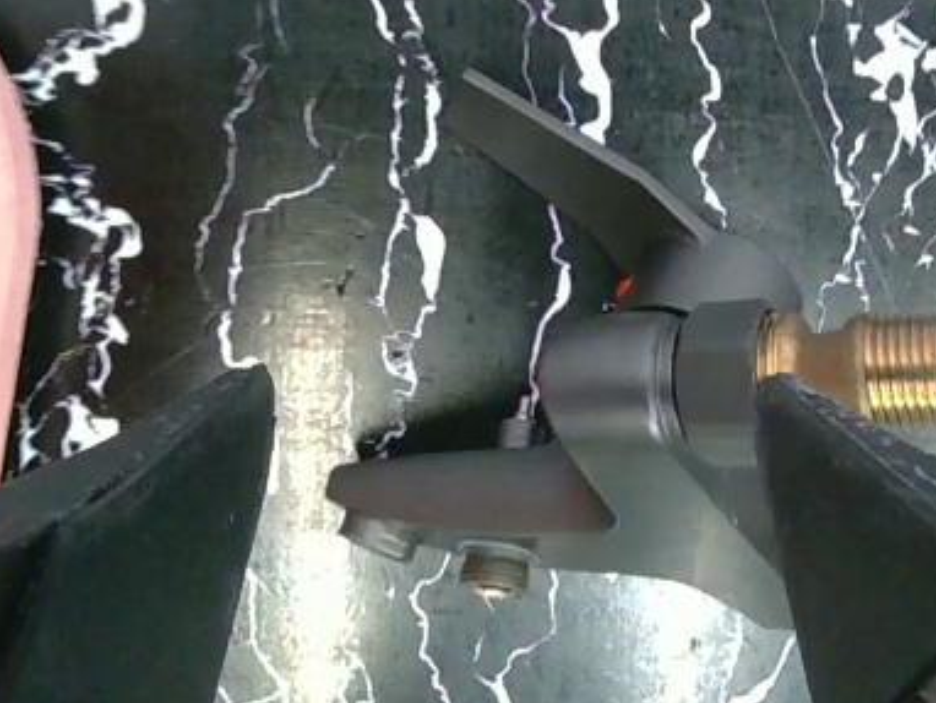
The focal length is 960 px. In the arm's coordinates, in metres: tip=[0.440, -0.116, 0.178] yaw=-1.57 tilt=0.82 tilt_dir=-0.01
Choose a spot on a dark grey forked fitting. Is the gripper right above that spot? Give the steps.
Dark grey forked fitting: at (650, 402)
Going straight down, the gripper lands at: (507, 302)
Error right in the image: about 0.026 m
Error up in the image: about -0.007 m
Image right, in the arm's axes = (cos(yaw), sin(yaw)) = (cos(-1.57), sin(-1.57)) = (0.001, -1.000)
Image up, in the arm's axes = (-sin(yaw), cos(yaw)) = (1.000, 0.001)
Move = error right * image right + error up * image up = 0.026 * (0.001, -1.000) + (-0.007) * (1.000, 0.001) = (-0.007, -0.026) m
New position = tip + move = (0.440, -0.116) + (-0.007, -0.026) = (0.433, -0.142) m
Distance to move = sqrt((-0.007)^2 + (-0.026)^2) = 0.027 m
Lined up (within 0.02 m)? 0.027 >= 0.02, so no
